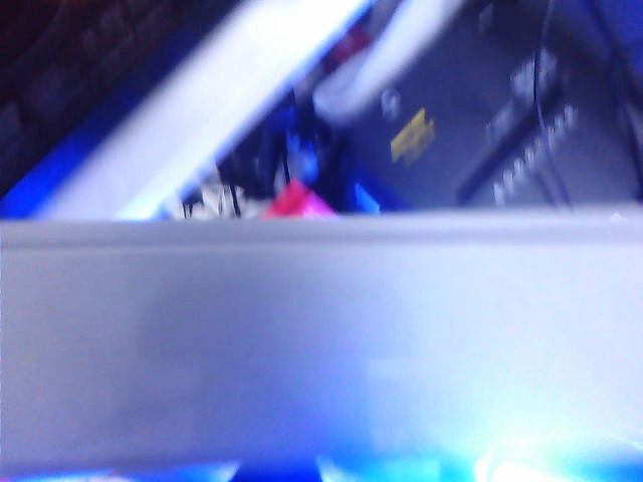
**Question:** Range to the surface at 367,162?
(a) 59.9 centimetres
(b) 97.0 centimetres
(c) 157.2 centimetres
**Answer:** a

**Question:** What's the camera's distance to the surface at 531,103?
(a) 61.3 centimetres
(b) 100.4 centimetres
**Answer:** a

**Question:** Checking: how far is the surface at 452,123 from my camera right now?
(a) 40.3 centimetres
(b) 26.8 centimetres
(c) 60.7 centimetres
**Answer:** c

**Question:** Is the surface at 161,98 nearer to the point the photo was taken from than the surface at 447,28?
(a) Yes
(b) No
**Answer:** a

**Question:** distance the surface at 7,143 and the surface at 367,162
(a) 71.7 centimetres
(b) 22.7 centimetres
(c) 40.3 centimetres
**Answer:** c

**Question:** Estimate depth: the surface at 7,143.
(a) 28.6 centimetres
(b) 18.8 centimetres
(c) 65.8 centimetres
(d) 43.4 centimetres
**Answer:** a

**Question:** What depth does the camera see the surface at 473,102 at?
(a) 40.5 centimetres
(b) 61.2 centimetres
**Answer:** b

